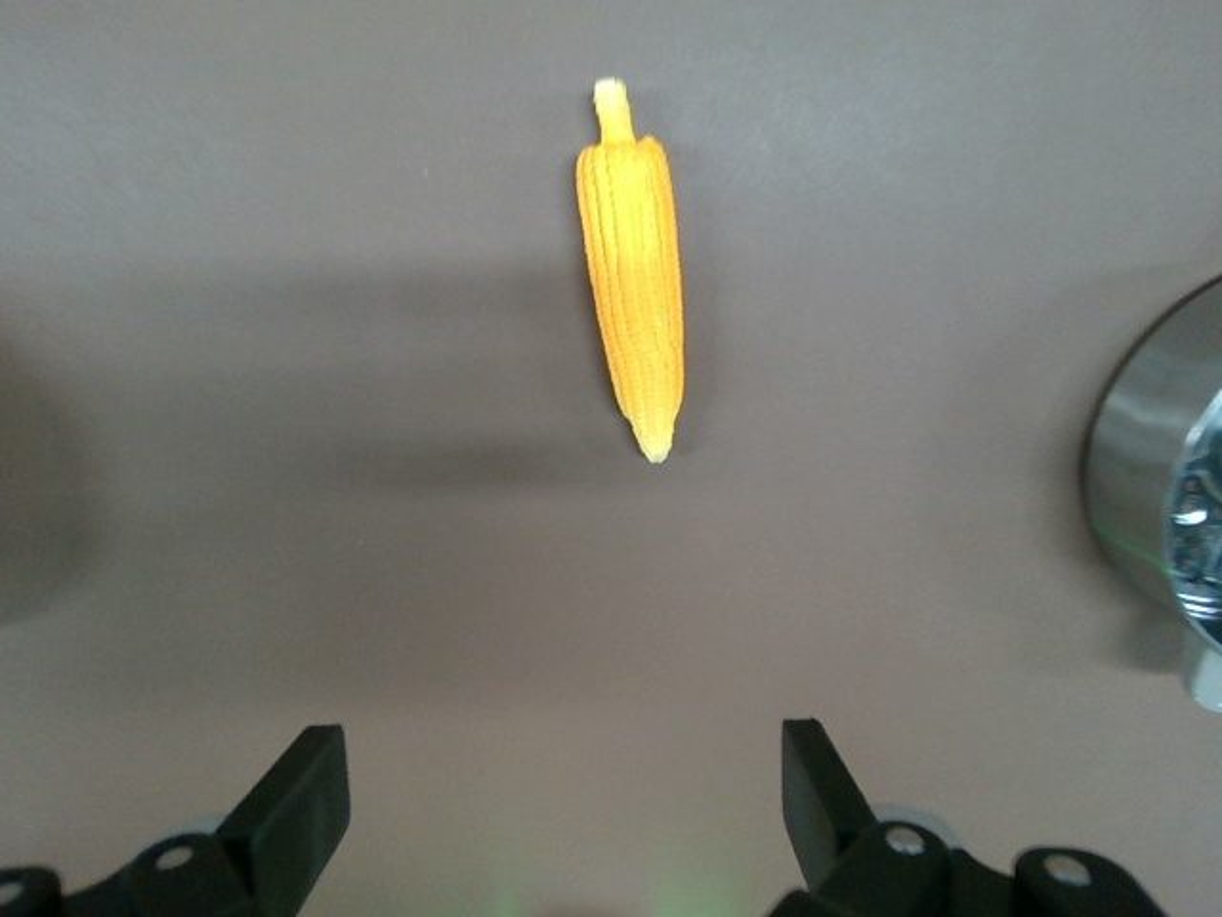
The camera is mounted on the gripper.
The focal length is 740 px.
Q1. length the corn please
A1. Around 20.5cm

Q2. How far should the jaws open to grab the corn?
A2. Around 4.6cm

